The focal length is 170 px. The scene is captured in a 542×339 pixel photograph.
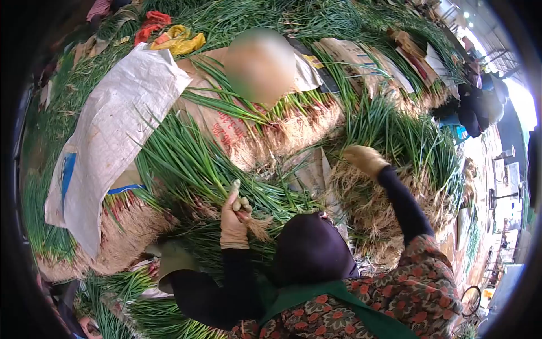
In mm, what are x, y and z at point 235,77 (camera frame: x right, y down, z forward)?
(-160, -352, 581)

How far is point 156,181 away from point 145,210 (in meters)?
0.12

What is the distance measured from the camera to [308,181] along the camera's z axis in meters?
0.79

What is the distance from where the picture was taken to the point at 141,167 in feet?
1.51

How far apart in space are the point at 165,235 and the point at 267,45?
2.723ft

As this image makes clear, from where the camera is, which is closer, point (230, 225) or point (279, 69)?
point (230, 225)

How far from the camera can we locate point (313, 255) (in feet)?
0.91

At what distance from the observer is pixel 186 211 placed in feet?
1.87

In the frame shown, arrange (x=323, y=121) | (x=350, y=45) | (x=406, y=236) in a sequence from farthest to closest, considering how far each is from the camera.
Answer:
(x=350, y=45) → (x=323, y=121) → (x=406, y=236)

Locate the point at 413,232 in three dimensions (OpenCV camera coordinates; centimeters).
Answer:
(33.0, 15.2, 30.3)

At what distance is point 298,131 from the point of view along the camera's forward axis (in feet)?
2.06

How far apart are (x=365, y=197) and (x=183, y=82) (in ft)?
2.78

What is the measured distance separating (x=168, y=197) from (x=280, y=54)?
68.7 centimetres

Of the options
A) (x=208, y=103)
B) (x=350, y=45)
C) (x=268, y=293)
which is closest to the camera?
(x=268, y=293)

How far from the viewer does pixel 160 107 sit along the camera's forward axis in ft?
1.51

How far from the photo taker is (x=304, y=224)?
282mm

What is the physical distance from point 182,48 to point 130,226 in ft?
2.94

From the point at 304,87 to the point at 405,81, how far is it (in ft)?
3.01

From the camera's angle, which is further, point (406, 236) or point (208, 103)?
point (208, 103)

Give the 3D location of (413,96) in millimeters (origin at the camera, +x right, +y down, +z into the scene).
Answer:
(1049, -572, 939)

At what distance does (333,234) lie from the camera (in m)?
0.27

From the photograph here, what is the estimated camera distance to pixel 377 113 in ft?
2.27
